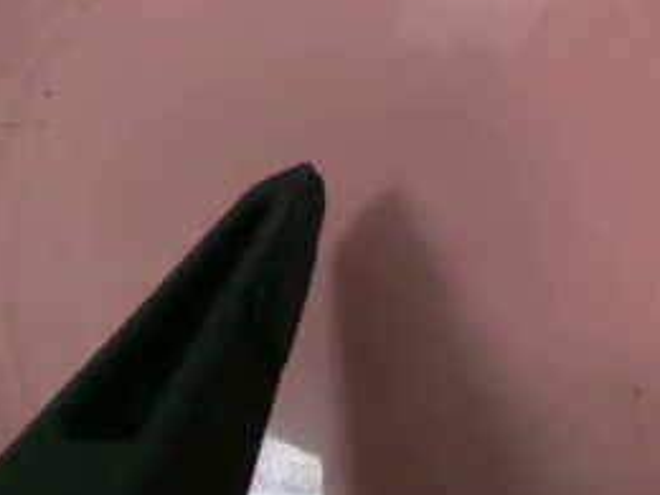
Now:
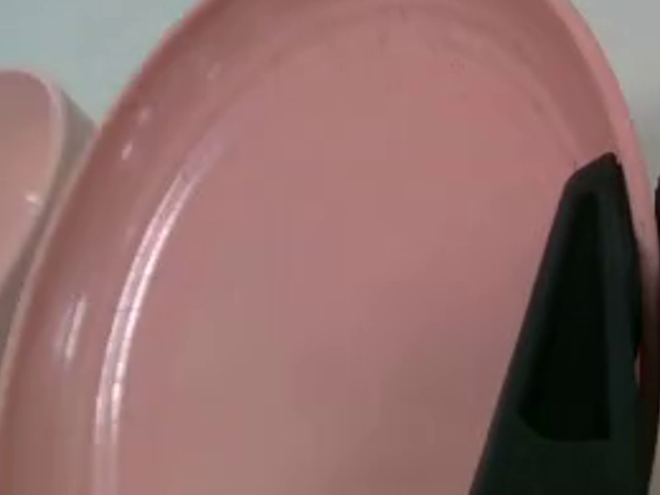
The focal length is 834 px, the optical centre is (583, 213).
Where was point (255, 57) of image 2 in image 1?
out of view
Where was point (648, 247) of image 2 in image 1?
on the gripper
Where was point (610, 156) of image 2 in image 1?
on the gripper
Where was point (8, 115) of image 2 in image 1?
out of view
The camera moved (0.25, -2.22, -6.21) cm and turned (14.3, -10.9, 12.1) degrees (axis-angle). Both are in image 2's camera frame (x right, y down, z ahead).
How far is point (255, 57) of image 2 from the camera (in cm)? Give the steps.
Same point in image 1: out of view, so can't triangulate
Estimated depth ≈ 17.9 cm
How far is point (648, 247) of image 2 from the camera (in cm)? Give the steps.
Same point in image 1: it moves with the camera, so can't triangulate
Estimated depth ≈ 10.4 cm
